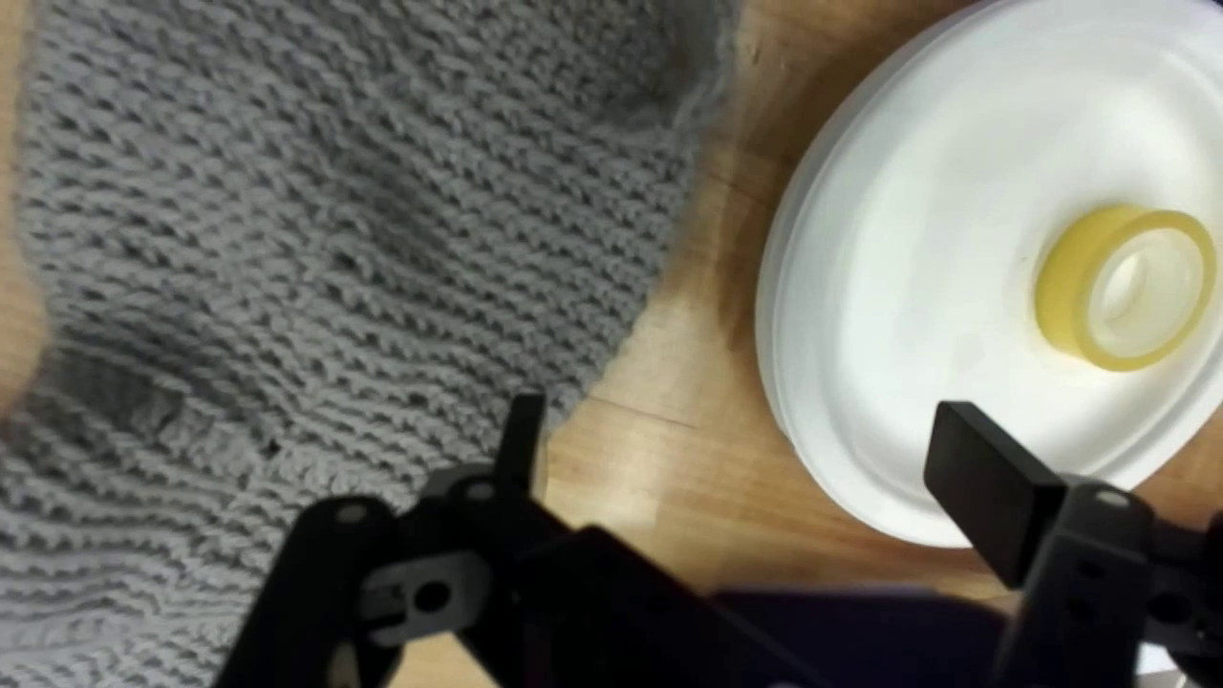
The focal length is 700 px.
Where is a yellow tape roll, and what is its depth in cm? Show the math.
Location: (1126, 287)
Opposite edges: (1115, 372), (1134, 206)
Size in the image = sqrt((1134 - 1115)^2 + (372 - 206)^2) = 167 px
Physical size: about 4.6 cm
Distance from the camera = focal length * physical size / size in the image = 700 * 4.6 / 167 = 19.3 cm
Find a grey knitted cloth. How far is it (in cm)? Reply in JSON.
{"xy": [316, 247], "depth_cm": 15.0}
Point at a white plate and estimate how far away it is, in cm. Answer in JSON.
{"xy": [918, 363], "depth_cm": 20.0}
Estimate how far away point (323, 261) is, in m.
0.152
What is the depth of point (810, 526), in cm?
22.9
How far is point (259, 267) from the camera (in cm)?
15.4
